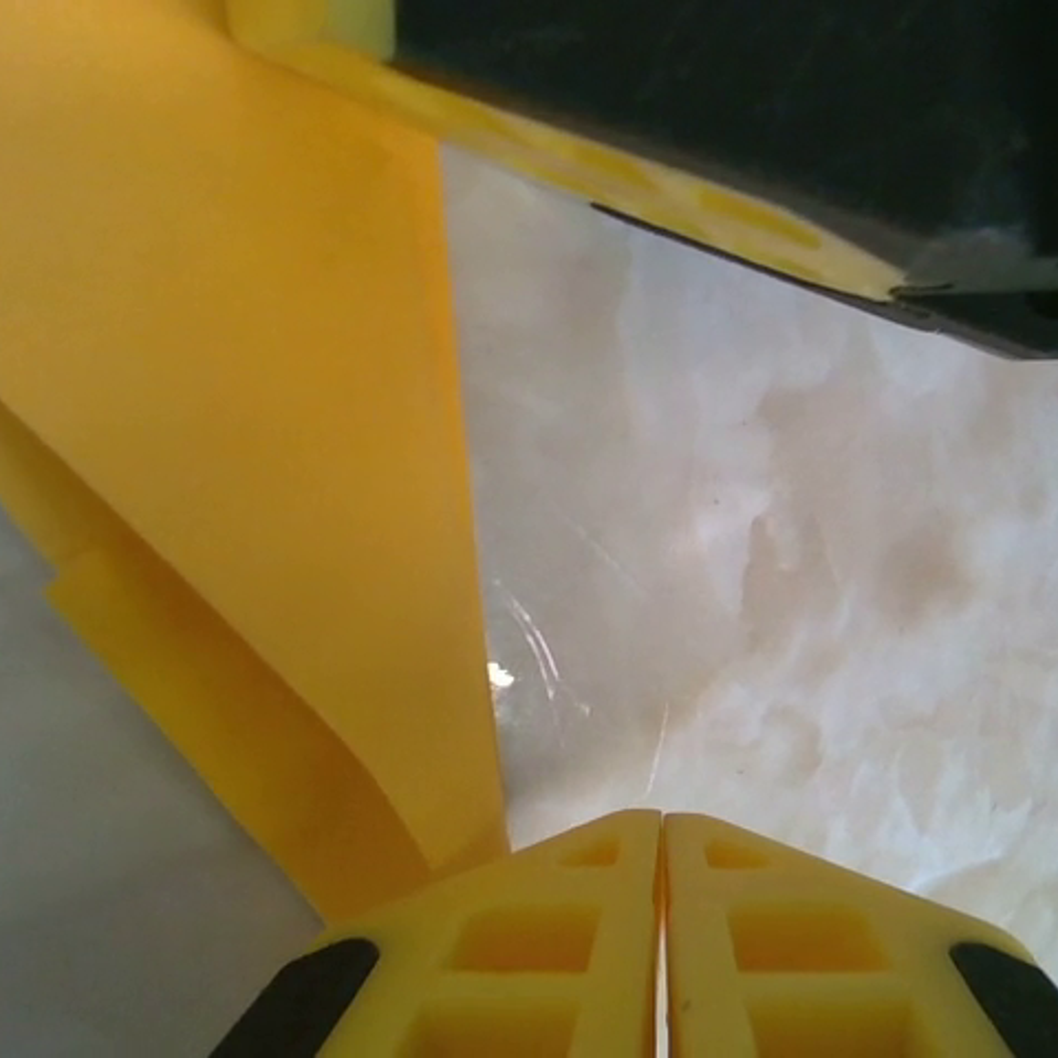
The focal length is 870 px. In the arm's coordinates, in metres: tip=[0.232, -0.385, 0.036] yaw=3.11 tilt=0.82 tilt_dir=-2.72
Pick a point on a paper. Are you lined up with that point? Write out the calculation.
Paper: pixel (212, 395)
Going straight down, the gripper lands at: (556, 796)
Error right in the image ~ -0.038 m
Error up in the image ~ 0.048 m
Image right, in the arm's axes = (cos(yaw), sin(yaw)) = (cos(3.11), sin(3.11)) = (-1.000, 0.032)
Image up, in the arm's axes = (-sin(yaw), cos(yaw)) = (-0.032, -1.000)
Move = error right * image right + error up * image up = -0.038 * (-1.000, 0.032) + 0.048 * (-0.032, -1.000) = (0.036, -0.049) m
Target = tip + move = (0.232, -0.385) + (0.036, -0.049) = (0.268, -0.434) m
Distance to move = sqrt(0.036**2 + (-0.049)**2) = 0.061 m
Lined up (within 0.02 m)? 0.061 >= 0.02, so no
